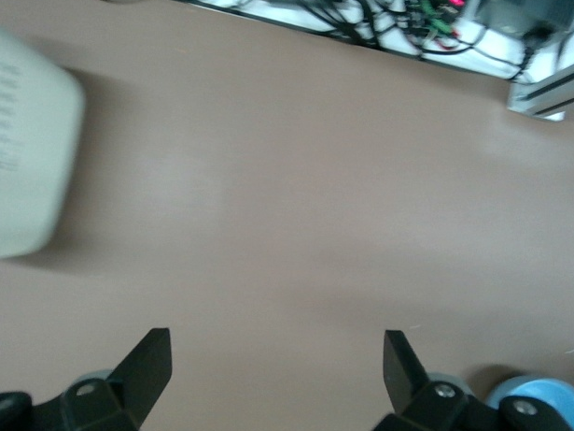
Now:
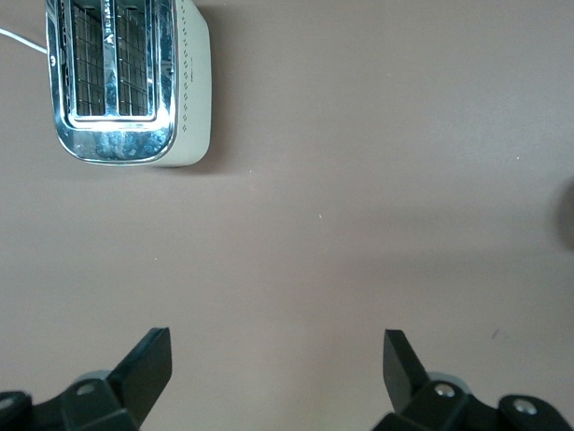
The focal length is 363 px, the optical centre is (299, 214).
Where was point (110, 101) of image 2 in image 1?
out of view
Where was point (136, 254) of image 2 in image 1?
out of view
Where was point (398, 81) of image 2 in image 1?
[298, 212]
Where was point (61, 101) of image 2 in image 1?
out of view
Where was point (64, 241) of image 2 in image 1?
out of view
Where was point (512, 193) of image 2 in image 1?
hidden
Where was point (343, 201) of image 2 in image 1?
[205, 337]
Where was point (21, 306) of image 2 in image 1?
out of view
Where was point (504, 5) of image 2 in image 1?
[428, 157]
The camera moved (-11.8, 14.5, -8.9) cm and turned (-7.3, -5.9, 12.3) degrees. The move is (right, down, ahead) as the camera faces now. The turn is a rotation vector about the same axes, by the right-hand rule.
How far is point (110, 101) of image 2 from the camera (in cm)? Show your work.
Match in image 1: out of view, so can't triangulate
Depth by eye ≈ 43.6 cm
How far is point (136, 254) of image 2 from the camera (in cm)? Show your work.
Match in image 1: out of view, so can't triangulate
Depth by eye ≈ 63.2 cm
